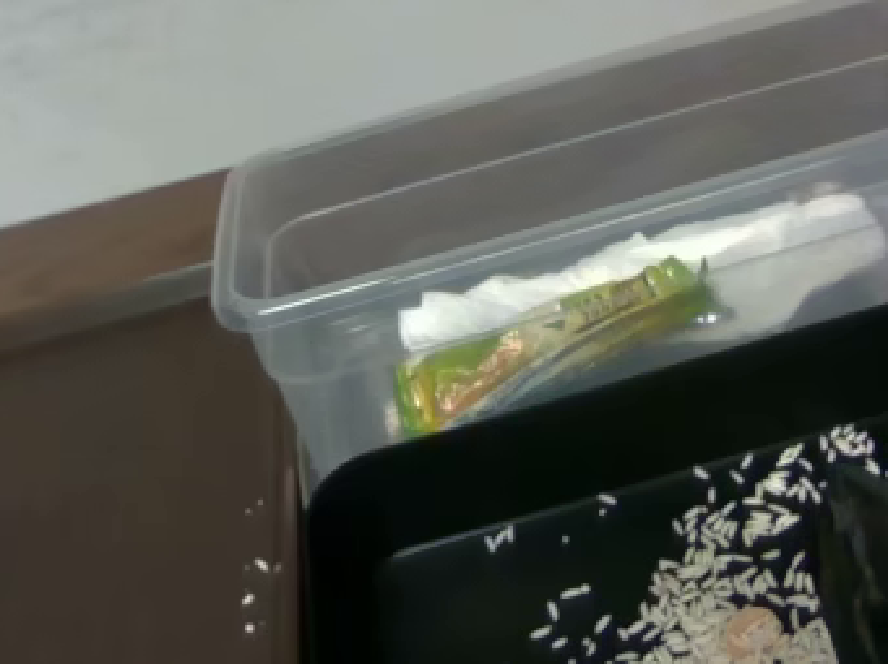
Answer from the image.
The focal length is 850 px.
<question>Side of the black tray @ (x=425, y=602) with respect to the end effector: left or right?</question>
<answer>For the black tray @ (x=425, y=602), it's right.</answer>
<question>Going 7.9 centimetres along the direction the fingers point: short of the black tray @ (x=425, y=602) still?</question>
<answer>Yes</answer>
